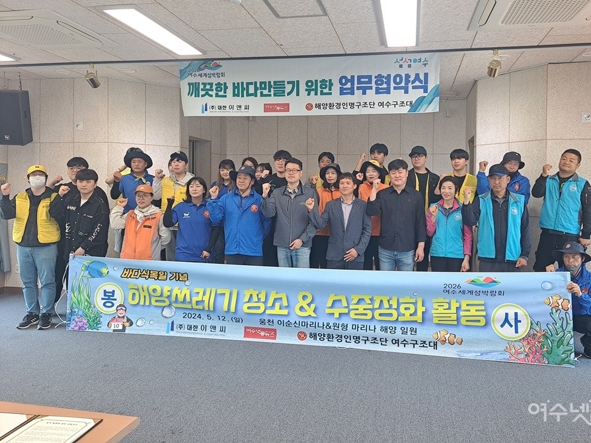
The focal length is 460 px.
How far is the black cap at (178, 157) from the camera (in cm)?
512.0
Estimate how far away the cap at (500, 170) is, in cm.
423.0
